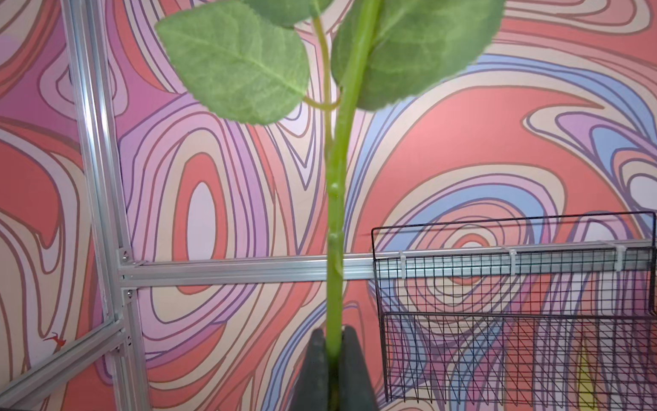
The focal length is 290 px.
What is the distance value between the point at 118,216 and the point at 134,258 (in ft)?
0.245

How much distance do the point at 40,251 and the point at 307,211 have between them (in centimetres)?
37.8

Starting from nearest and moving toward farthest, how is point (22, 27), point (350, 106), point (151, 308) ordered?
point (350, 106) → point (22, 27) → point (151, 308)

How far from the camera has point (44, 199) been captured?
1.327ft

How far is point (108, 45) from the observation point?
0.470 metres

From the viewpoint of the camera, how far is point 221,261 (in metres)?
0.478

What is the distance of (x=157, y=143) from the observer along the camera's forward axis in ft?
1.596

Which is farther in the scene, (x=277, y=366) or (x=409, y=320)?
(x=277, y=366)

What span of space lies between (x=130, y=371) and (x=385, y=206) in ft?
1.679

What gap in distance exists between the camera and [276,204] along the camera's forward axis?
48.4 cm

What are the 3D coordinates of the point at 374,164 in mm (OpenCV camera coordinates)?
(75, -63, 461)

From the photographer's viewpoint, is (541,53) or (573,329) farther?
(573,329)

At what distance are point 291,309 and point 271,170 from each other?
0.741 ft

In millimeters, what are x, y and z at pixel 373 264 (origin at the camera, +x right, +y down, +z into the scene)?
(66, 79, 423)

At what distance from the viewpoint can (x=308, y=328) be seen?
507mm

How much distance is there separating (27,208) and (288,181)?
355 mm

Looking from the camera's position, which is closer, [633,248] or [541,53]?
[633,248]

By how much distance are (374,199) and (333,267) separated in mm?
395

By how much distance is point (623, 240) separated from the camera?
40.1 cm

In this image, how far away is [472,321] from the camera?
1.554 feet

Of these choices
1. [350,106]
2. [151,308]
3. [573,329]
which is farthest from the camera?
[151,308]

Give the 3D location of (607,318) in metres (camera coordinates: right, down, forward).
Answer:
(0.388, 0.146, 0.410)

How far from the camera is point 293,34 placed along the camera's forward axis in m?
0.079
